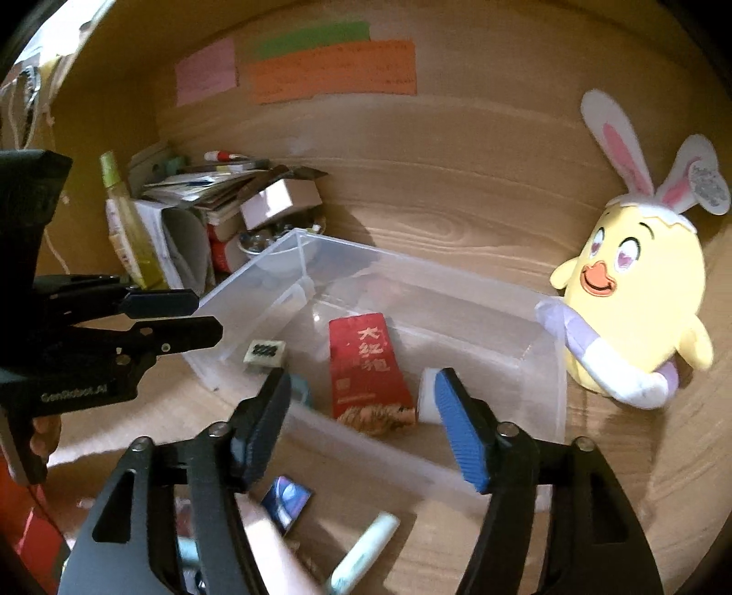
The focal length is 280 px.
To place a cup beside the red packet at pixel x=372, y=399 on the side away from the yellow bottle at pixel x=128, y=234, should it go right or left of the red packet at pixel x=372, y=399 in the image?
right
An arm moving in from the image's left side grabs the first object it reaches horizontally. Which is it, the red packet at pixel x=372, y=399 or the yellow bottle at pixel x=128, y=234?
the yellow bottle
